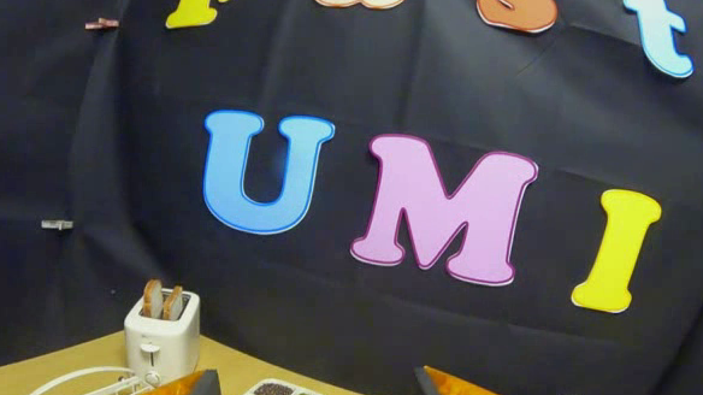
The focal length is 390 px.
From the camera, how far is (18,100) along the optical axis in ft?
2.56

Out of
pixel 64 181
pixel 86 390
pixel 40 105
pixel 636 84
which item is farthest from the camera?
pixel 64 181

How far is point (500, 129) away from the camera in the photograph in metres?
0.77

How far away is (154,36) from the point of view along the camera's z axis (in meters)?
0.97

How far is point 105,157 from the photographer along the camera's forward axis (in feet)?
3.25

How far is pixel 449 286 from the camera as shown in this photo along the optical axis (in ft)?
2.58

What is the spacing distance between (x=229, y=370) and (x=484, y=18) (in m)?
1.05

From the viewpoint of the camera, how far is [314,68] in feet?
2.79

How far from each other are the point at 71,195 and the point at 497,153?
117.5cm

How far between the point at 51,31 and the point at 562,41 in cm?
138.0

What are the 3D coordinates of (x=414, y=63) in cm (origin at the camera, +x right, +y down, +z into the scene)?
(13.9, -33.2, 79.9)

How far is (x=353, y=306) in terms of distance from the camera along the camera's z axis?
32.68 inches

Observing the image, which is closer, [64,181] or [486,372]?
[486,372]

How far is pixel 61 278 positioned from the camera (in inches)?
37.67

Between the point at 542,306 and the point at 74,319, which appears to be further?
the point at 74,319

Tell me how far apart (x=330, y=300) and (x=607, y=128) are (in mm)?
754

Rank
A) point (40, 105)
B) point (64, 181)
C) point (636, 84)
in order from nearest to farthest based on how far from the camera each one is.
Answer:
point (636, 84) < point (40, 105) < point (64, 181)

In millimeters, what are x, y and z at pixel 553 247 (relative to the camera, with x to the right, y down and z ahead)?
(421, 113, 741)

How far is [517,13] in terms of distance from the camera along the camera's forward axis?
2.453 ft

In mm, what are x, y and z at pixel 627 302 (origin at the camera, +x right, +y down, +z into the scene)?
(628, 258, 699)

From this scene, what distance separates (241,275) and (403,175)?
0.46m

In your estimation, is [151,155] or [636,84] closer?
[636,84]

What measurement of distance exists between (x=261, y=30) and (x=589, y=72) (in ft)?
2.55
